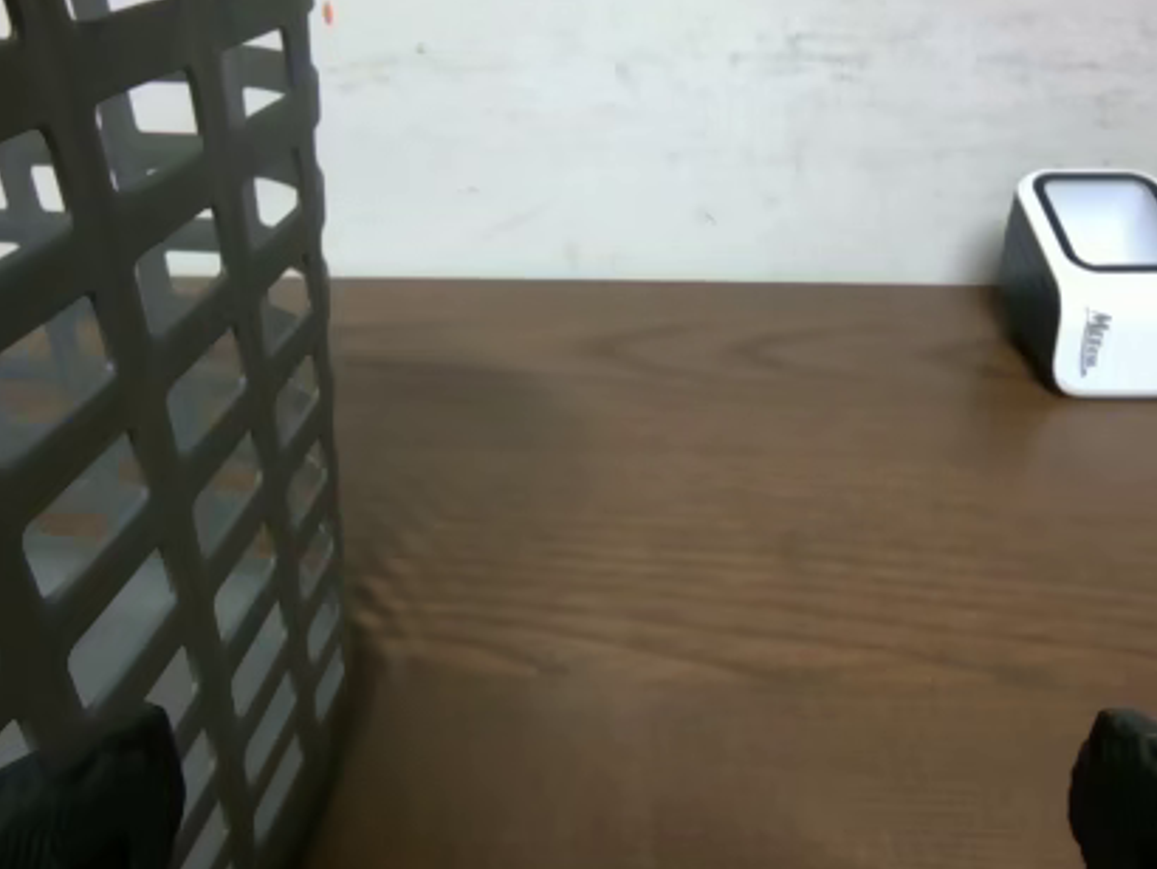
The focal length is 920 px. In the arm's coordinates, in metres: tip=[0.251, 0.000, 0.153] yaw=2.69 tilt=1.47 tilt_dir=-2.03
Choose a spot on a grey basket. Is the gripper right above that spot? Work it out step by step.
Grey basket: pixel (29, 49)
Where the gripper would land: below the image
Error right in the image ≈ -0.072 m
Error up in the image ≈ 0.057 m
Image right, in the arm's axes = (cos(yaw), sin(yaw)) = (cos(2.69), sin(2.69)) = (-0.900, 0.436)
Image up, in the arm's axes = (-sin(yaw), cos(yaw)) = (-0.436, -0.900)
Move = error right × image right + error up × image up = -0.072 × (-0.900, 0.436) + 0.057 × (-0.436, -0.900) = (0.040, -0.083) m
Goal = tip + move = (0.251, 0.000) + (0.040, -0.083) = (0.291, -0.083) m
Length of the move = √(0.040² + (-0.083)²) = 0.092 m
Lined up (within 0.02 m)? 0.092 ≥ 0.02, so no
